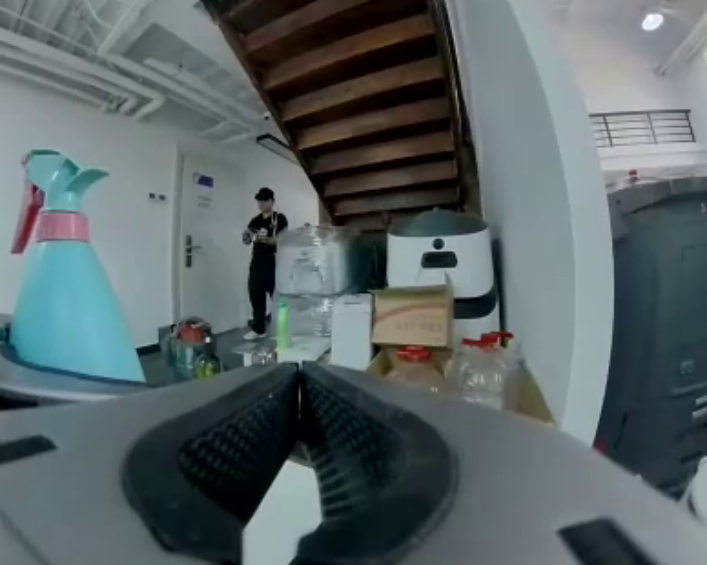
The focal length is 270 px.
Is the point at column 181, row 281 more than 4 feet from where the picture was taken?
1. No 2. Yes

2

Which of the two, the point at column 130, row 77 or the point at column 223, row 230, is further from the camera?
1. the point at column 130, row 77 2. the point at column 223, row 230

2

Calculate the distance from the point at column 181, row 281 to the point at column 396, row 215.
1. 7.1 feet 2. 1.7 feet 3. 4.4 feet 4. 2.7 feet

1

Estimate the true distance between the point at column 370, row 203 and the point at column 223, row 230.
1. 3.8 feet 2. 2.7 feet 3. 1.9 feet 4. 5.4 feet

4

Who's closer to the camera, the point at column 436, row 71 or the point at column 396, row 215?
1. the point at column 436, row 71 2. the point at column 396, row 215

1

